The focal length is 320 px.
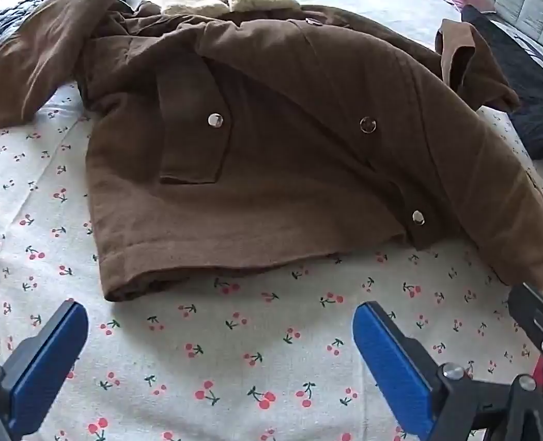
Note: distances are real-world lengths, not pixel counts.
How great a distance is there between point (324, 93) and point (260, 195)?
9.0cm

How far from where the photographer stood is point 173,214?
21.8cm

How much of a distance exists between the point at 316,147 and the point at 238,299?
0.13 metres

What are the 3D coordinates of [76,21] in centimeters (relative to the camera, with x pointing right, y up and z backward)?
(-18.9, 20.7, -23.0)

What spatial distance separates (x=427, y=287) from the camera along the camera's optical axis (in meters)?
0.24

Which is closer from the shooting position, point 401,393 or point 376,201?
point 401,393

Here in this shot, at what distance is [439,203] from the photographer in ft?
0.81

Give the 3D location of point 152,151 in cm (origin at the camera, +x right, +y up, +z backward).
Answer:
(-9.5, 5.6, -23.9)

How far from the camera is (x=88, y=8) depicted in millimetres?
234

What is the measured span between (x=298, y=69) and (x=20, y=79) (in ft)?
1.00

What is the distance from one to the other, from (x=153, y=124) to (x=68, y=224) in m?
0.11

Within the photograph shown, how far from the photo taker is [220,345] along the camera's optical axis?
7.51 inches

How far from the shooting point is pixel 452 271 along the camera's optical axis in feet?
0.82

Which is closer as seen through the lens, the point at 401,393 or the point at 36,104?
the point at 401,393

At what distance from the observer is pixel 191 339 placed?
0.623ft

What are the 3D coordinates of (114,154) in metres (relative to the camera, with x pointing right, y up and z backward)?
(-0.125, 0.054, -0.230)

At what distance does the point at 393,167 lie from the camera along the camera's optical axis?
240mm

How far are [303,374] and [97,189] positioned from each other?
0.20 m

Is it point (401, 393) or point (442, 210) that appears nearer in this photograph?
point (401, 393)

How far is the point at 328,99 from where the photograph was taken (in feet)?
0.71

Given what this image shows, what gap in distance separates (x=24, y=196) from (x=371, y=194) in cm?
29.8
